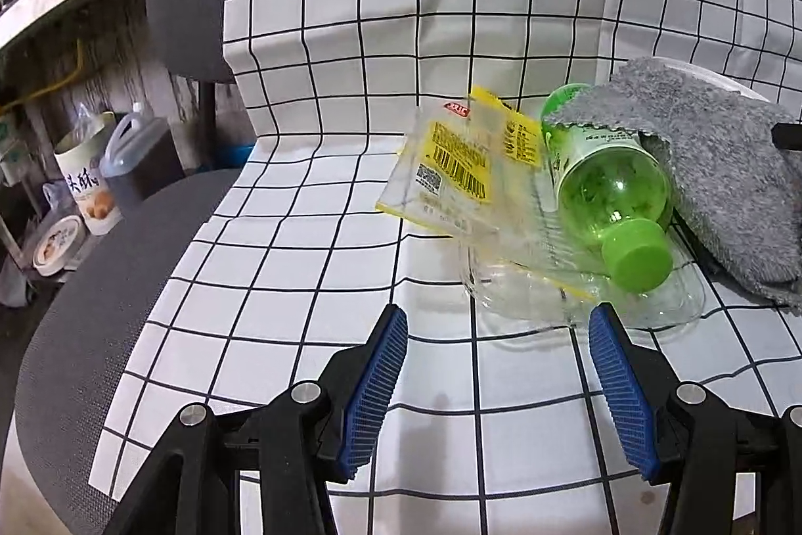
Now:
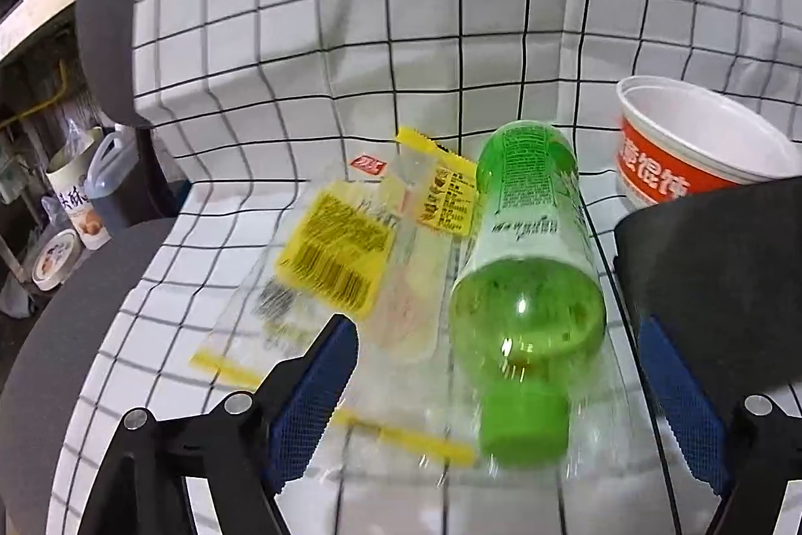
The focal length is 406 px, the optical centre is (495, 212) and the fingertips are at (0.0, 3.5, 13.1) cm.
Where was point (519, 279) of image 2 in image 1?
[612, 169]
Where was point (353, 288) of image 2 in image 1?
[474, 186]
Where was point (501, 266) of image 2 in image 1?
[602, 157]
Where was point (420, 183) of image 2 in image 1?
[496, 128]
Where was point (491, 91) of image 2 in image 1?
[547, 61]
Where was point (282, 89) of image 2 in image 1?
[371, 47]
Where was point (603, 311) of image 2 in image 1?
[668, 197]
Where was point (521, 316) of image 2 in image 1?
[618, 192]
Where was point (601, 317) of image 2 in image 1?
[668, 200]
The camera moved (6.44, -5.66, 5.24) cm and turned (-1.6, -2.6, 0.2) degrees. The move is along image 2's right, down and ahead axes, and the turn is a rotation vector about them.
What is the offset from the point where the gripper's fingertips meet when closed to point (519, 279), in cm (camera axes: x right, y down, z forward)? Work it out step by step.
Same point in image 1: (612, 169)
Lens distortion: small
With the camera's turn undone = (612, 169) rotated by (1.6, 2.6, -0.2) degrees = (632, 156)
Parallax in y = 156 − 279 = -123 px
Pixels from centre = 156 − 212 = -56 px
Depth = (focal length × move down − pixels from centre × move ahead) / parallax = (406 × (-5.66) − (-56) × 5.24) / (-123) = (-2297.96 − (-293.44)) / (-123) = -2004.52 / (-123) = 16.3 cm
Right of the camera = (x − centre x) × depth / focal length = (519 − 495) × 16.3 / 406 = 1.0 cm
Down from the camera = (y − centre y) × depth / focal length = (279 − 212) × 16.3 / 406 = 2.7 cm
Offset = (right, down, depth) − fingertips = (1.0, 2.7, 16.3) − (0.0, 3.5, 13.1) = (1.0, -0.8, 3.2) cm
Between the fingers? no
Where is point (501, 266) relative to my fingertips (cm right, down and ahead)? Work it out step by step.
Same point in image 1: (602, 157)
Lens distortion: small
With the camera's turn undone = (602, 157) rotated by (1.6, 2.6, -0.2) degrees = (622, 144)
Parallax in y = 144 − 266 = -122 px
Pixels from centre = 144 − 212 = -68 px
Depth = (focal length × move down − pixels from centre × move ahead) / parallax = (406 × (-5.66) − (-68) × 5.24) / (-122) = (-2297.96 − (-356.32)) / (-122) = -1941.64 / (-122) = 15.9 cm
Right of the camera = (x − centre x) × depth / focal length = (501 − 495) × 15.9 / 406 = 0.2 cm
Down from the camera = (y − centre y) × depth / focal length = (266 − 212) × 15.9 / 406 = 2.1 cm
Offset = (right, down, depth) − fingertips = (0.2, 2.1, 15.9) − (0.0, 3.5, 13.1) = (0.2, -1.4, 2.8) cm
Between the fingers? no
